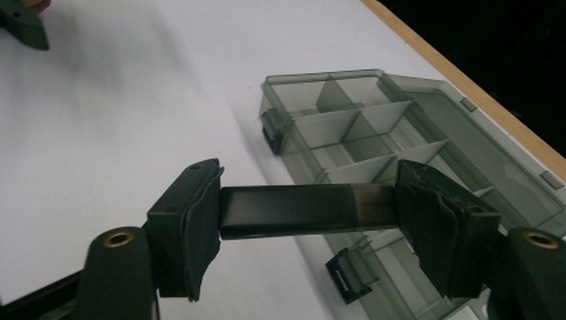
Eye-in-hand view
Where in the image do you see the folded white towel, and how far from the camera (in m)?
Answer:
This photo doesn't show any folded white towel.
How far off is the flat black bar @ (287, 211) from whoever took this picture? Use a full sentence.
Answer:
Looking through the camera, the flat black bar @ (287, 211) is about 0.084 m away.
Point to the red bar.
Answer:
I don't see any red bar in this image.
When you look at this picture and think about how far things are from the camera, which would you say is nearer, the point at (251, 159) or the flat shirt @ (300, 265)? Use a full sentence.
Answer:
I can't see the flat shirt here.
Give the pixel coordinates of the box.
Answer:
(314, 100)
